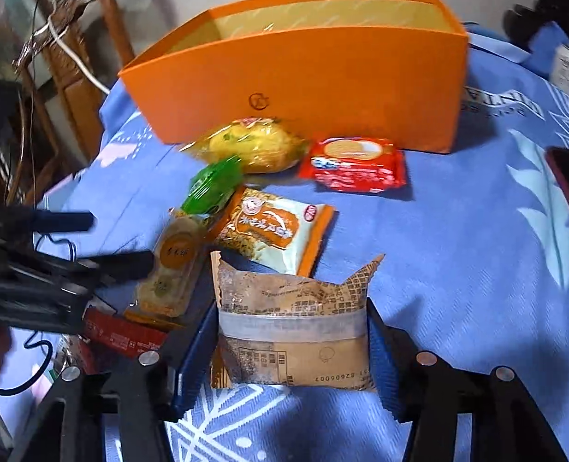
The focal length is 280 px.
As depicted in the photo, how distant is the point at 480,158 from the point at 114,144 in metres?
0.485

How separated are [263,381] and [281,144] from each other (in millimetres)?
174

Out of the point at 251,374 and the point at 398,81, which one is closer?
the point at 251,374

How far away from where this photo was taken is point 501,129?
8.45 inches

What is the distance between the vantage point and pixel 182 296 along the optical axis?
18.7 cm

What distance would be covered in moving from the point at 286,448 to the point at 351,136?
0.241m

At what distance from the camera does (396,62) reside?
0.164 m

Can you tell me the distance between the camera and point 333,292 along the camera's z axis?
0.102 meters

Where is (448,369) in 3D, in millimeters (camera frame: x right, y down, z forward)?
(47, 40, 65)

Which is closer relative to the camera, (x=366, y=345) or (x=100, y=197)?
(x=366, y=345)

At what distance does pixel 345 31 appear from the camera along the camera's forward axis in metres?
0.156

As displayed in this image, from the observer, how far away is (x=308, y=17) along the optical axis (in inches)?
12.50

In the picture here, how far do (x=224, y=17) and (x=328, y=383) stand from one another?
1.555 feet

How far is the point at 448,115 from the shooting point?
0.604 feet

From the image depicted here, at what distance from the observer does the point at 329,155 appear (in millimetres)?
214

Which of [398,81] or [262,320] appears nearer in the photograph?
[262,320]

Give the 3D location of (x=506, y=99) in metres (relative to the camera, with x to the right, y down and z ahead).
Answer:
(0.265, -0.159, 0.236)
